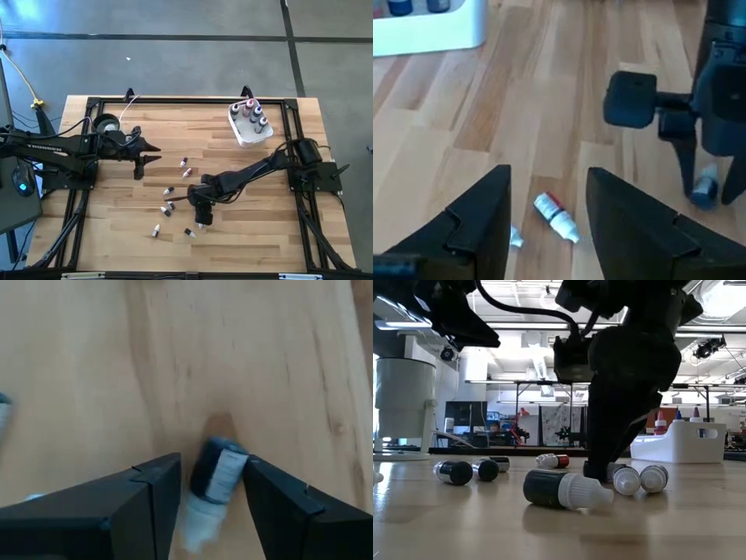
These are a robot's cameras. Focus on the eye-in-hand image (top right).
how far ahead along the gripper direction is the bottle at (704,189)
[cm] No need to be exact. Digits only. 18
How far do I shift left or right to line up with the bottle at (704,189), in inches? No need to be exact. right 6
